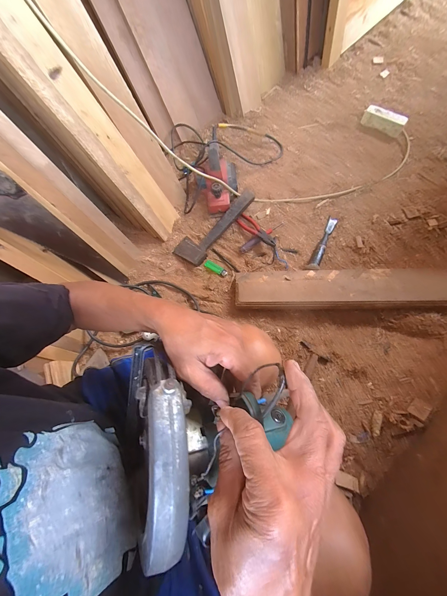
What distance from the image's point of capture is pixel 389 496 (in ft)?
1.62

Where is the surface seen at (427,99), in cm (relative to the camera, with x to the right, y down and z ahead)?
(88.1, -85.5, 98.1)

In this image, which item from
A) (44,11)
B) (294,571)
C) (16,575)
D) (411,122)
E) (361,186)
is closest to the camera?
(294,571)

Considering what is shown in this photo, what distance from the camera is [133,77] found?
2.459 feet

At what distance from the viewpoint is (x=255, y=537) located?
0.14 m

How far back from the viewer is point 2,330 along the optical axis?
241 mm

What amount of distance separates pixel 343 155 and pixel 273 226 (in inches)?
17.05

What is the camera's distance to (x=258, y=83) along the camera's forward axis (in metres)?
1.05

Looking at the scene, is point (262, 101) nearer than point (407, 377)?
No

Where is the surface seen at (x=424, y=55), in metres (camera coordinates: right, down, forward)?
(0.945, -1.140, 1.071)

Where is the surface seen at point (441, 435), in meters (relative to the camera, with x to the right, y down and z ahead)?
(0.467, 0.296, 0.488)

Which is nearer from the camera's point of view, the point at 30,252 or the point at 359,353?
the point at 30,252

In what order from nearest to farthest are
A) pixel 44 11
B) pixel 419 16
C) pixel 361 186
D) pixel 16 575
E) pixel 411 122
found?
pixel 16 575 → pixel 44 11 → pixel 361 186 → pixel 411 122 → pixel 419 16

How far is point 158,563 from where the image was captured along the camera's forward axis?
0.18 m

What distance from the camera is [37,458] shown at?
9.17 inches

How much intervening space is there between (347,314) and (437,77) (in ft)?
4.01

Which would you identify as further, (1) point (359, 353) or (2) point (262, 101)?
(2) point (262, 101)

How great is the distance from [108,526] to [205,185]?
2.873 feet

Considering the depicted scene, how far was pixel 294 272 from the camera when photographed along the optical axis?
713 mm

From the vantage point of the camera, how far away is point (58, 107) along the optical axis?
19.68 inches

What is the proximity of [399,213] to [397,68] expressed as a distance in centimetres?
85.5

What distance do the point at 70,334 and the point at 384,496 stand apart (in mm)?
889

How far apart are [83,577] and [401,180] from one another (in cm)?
122.7
